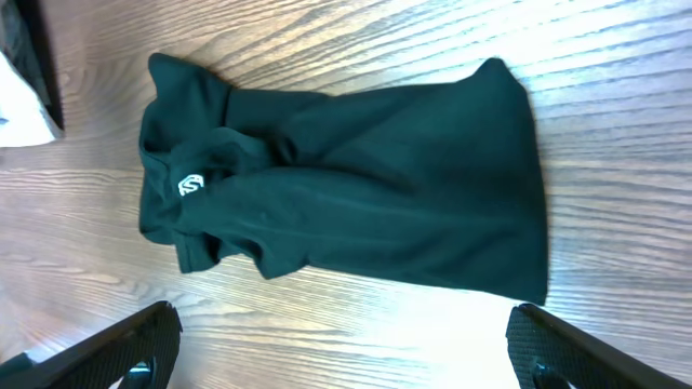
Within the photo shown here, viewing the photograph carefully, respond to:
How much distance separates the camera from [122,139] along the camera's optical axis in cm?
41.8

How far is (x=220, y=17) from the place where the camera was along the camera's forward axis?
0.31 metres

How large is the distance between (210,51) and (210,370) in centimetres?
39.4

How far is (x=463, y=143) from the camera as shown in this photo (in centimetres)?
23.5

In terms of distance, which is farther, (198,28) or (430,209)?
(198,28)

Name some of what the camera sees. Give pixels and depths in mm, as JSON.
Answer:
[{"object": "small white logo", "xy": [190, 185], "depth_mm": 279}]

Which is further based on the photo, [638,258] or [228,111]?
[228,111]

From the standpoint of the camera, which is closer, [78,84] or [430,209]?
[430,209]

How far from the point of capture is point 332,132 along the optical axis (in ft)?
0.90

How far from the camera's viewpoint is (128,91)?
0.39 metres

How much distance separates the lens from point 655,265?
210mm

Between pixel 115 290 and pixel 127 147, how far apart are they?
241 mm

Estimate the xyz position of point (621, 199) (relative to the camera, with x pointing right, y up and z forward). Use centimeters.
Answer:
(16.8, -0.4, 20.9)

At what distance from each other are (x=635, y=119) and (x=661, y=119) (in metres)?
0.01

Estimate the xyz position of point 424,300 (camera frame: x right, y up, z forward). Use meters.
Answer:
(0.067, -0.089, 0.288)

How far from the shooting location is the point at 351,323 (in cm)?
32.9

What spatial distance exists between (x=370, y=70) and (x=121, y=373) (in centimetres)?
23.7

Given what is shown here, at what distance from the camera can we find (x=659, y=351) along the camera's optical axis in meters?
0.22
